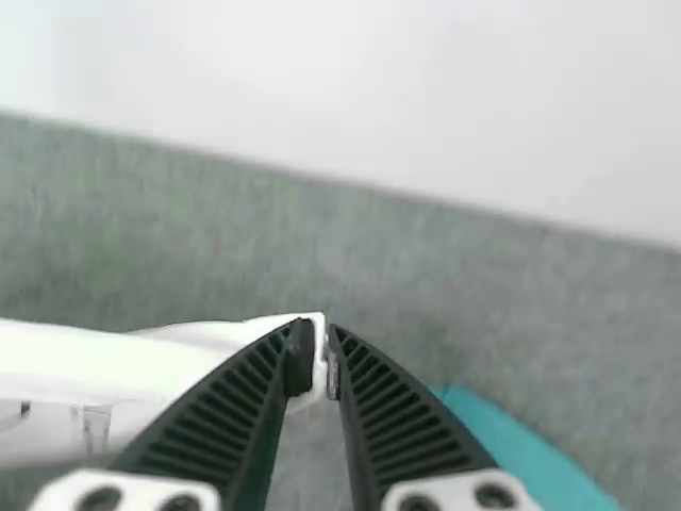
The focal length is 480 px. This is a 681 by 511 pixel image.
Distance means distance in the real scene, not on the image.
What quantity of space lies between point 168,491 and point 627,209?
1.849 feet

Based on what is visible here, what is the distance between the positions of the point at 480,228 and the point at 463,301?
0.311 ft

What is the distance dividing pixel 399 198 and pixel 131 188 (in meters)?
0.263

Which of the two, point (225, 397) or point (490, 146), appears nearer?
point (225, 397)

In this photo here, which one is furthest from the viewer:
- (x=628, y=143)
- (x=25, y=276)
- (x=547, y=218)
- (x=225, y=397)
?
(x=547, y=218)

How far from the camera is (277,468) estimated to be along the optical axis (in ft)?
1.163

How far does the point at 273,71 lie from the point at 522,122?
22.9 cm

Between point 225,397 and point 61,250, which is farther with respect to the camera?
point 61,250

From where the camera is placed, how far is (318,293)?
434 mm

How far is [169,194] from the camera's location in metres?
0.451

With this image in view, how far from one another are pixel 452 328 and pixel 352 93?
233 mm

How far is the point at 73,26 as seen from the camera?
15.45 inches

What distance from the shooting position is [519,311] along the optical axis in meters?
0.472

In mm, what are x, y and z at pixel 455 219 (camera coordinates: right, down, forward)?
(112, -39, 512)

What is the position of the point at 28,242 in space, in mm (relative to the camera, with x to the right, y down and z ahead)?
(-268, -12, 400)

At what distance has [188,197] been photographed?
17.88 inches

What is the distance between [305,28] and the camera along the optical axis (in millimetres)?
383

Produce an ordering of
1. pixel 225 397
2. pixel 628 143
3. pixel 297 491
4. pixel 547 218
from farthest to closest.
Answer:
pixel 547 218
pixel 628 143
pixel 297 491
pixel 225 397

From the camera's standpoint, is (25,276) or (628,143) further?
(628,143)

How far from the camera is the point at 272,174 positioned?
48.9 centimetres

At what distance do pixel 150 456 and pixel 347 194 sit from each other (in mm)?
429

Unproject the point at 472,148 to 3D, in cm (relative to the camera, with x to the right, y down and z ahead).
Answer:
(11.9, -10.5, 46.9)

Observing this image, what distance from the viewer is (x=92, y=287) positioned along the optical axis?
0.392 m
